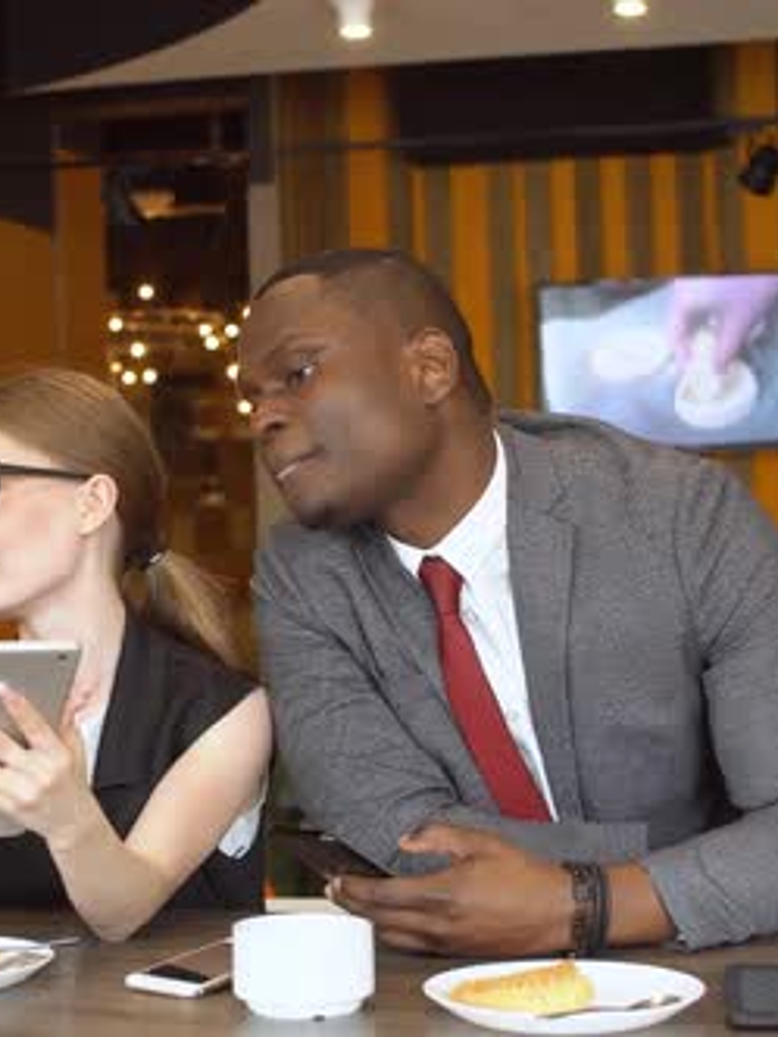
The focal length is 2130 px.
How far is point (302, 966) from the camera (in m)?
1.850
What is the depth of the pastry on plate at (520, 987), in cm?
181.8
